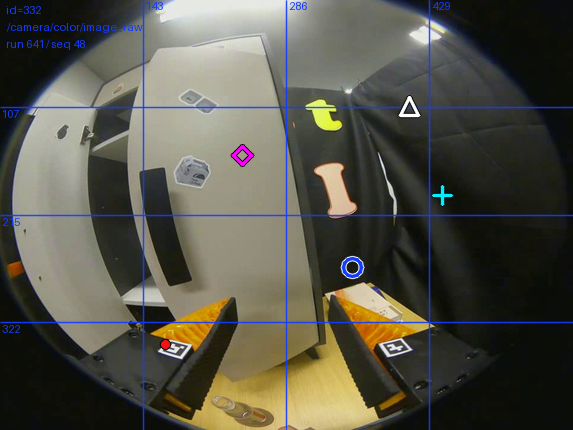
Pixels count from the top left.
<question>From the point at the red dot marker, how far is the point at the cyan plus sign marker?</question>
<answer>90.7 cm.</answer>
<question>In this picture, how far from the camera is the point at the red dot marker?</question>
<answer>5.7 cm.</answer>
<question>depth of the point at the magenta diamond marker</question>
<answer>26.4 cm.</answer>
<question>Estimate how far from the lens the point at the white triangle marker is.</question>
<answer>60.2 cm.</answer>
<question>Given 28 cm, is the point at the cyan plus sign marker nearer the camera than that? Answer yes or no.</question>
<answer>No.</answer>
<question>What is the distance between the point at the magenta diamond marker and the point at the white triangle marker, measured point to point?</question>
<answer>86.4 cm.</answer>
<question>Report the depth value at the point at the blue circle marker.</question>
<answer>93.2 cm.</answer>
